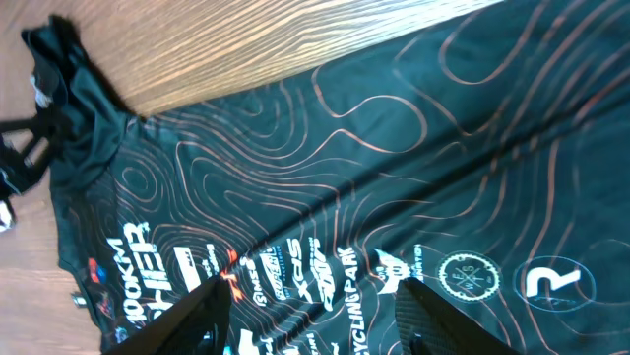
The distance from the camera to the spot at pixel (583, 180) comes out to 193 mm.
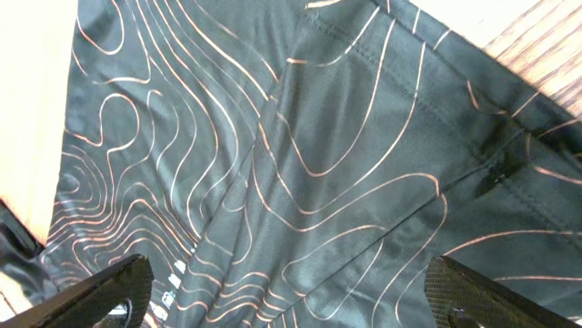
The distance from the camera to the spot at pixel (282, 192) comes out to 181 mm.
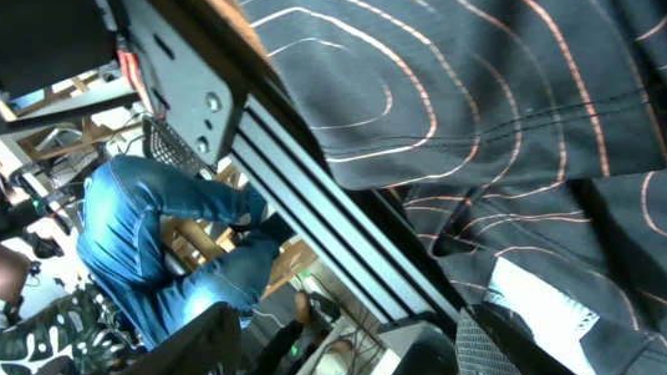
The distance from the camera to the spot at pixel (523, 29) comes out to 93 mm.
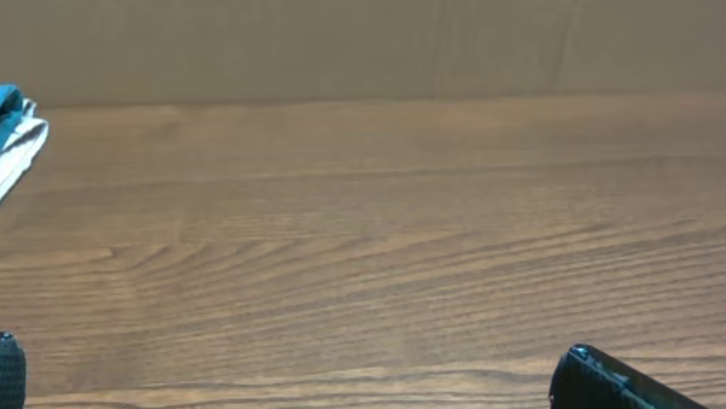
The distance from the camera to the spot at pixel (337, 137) comes out to 551 mm.
